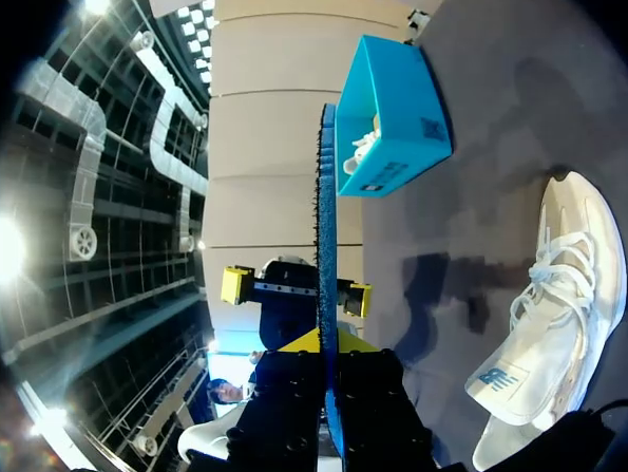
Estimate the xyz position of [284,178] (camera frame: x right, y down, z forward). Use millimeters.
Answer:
(-263, -501, 1901)

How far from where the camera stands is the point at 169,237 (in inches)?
217.45

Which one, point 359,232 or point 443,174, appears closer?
point 443,174

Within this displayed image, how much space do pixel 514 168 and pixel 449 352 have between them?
32.9cm

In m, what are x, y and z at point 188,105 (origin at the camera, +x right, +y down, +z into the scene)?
(-3.722, -3.833, 4.893)

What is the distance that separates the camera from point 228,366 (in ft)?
4.982

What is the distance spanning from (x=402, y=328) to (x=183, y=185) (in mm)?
6518

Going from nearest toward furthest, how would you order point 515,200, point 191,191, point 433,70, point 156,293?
1. point 515,200
2. point 433,70
3. point 156,293
4. point 191,191

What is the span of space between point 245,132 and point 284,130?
358mm

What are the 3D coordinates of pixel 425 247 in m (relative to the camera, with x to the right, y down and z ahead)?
(0.235, 0.023, 0.425)

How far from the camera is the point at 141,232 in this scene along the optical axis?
440.6 cm

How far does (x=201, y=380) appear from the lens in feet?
16.685

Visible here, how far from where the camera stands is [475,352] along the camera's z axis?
24.3 cm

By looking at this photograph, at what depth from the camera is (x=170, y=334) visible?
4.924 meters

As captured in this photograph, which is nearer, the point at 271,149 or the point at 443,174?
the point at 443,174

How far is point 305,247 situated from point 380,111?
1607 millimetres

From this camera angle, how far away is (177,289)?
576.8cm

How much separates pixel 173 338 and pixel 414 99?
23.153 feet

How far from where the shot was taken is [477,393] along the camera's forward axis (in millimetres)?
80

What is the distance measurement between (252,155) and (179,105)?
16.800ft

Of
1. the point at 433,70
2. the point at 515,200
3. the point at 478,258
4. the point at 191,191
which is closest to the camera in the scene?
the point at 515,200

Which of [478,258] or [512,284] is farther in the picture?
[478,258]

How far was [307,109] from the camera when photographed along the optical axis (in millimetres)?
1782
